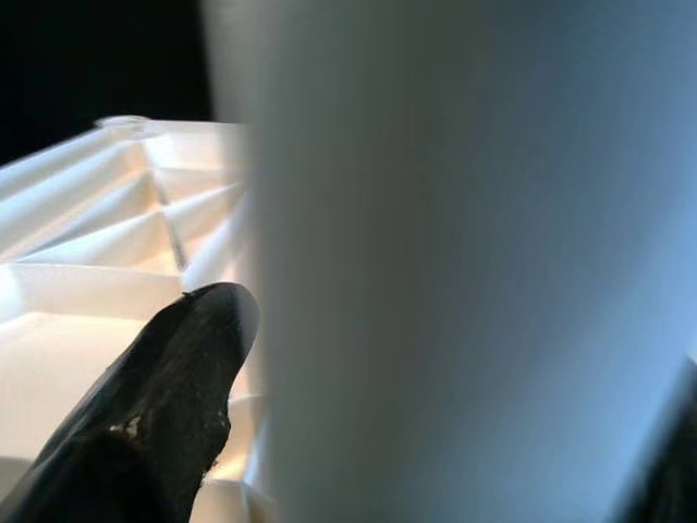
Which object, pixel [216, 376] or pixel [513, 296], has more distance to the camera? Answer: pixel [216, 376]
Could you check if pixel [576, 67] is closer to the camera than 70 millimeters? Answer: Yes
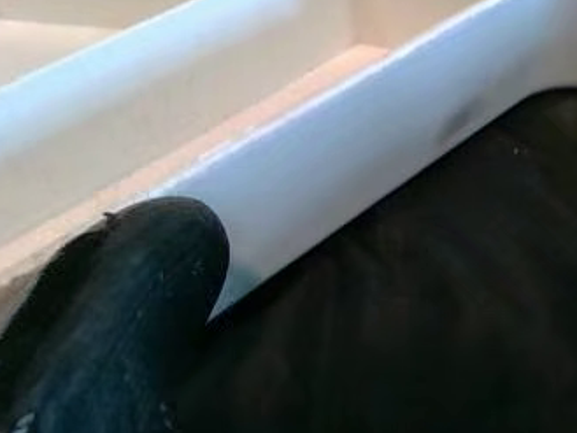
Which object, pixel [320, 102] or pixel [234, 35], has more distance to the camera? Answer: pixel [234, 35]
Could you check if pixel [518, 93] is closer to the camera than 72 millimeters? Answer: No
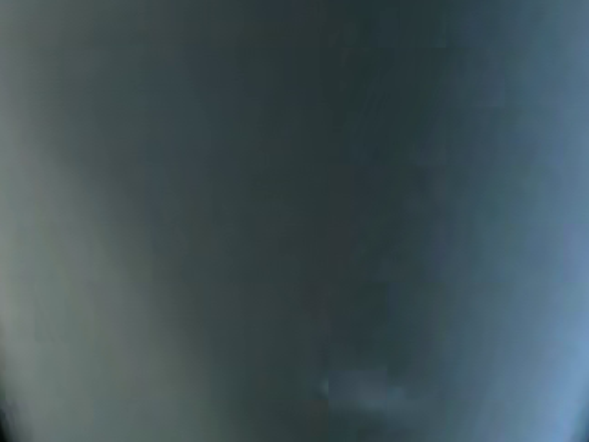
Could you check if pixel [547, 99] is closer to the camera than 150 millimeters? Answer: Yes
